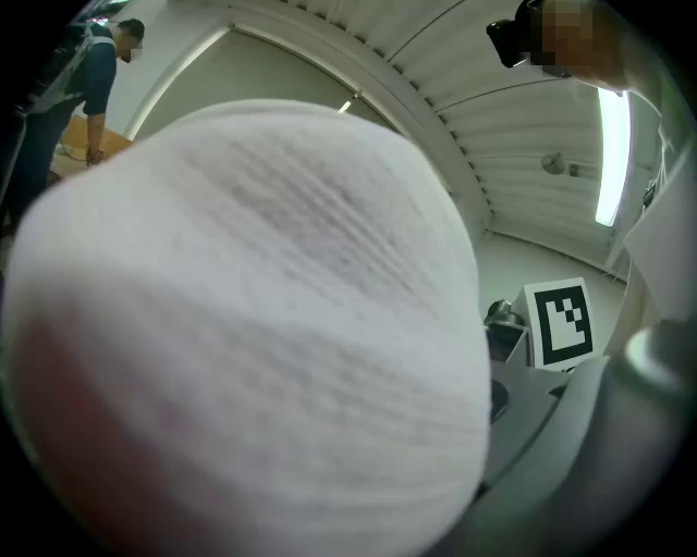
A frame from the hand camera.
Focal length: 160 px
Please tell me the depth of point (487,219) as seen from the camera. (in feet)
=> 7.0
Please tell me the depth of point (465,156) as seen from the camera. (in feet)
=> 5.2
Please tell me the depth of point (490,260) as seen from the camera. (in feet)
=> 6.5
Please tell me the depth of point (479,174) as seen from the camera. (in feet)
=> 5.5
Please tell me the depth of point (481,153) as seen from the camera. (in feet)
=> 4.6
